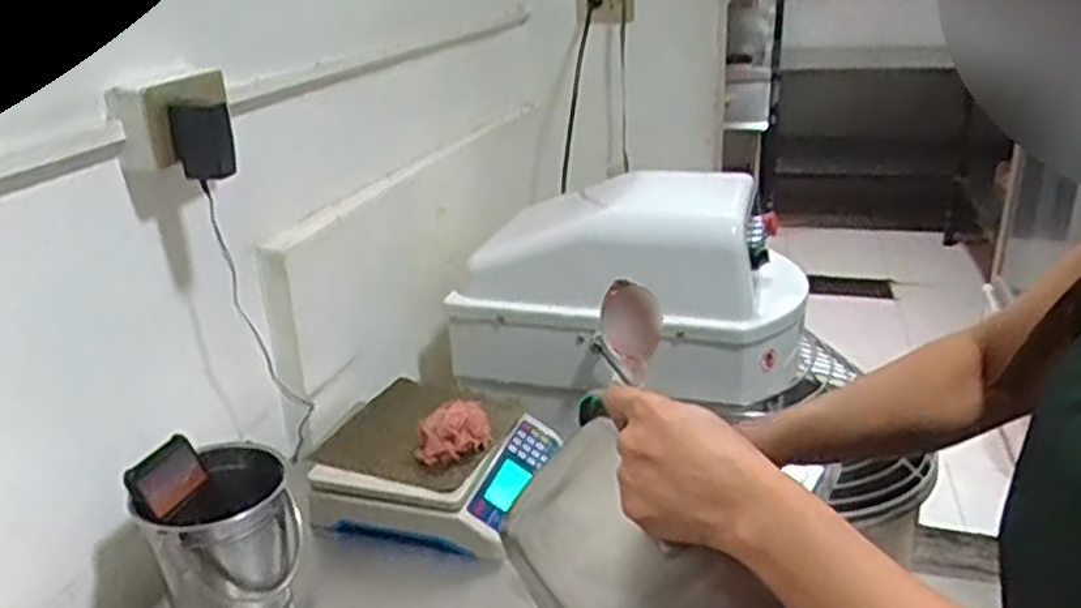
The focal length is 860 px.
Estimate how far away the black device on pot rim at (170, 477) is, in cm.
78.7
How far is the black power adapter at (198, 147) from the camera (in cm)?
81.0
